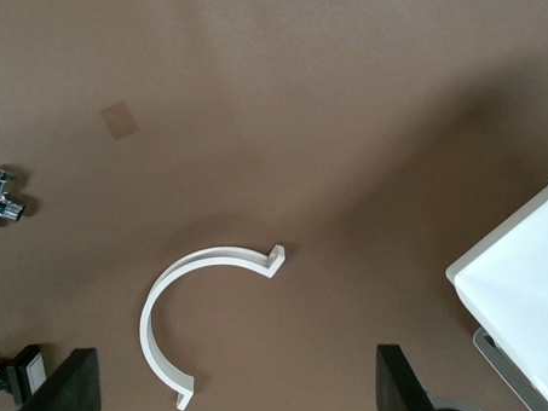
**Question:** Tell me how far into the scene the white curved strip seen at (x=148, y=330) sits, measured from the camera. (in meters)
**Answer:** Looks like 0.463 meters.

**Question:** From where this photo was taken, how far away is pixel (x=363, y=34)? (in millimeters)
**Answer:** 410 millimeters.

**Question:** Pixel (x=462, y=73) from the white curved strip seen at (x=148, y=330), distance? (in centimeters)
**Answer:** Close to 38.8 centimeters.

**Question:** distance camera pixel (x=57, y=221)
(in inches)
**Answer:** Estimated at 17.0 inches.

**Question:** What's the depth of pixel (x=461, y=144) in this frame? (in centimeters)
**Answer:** Somewhere near 45.1 centimeters.

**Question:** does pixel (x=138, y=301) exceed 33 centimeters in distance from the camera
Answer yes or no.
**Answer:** Yes.

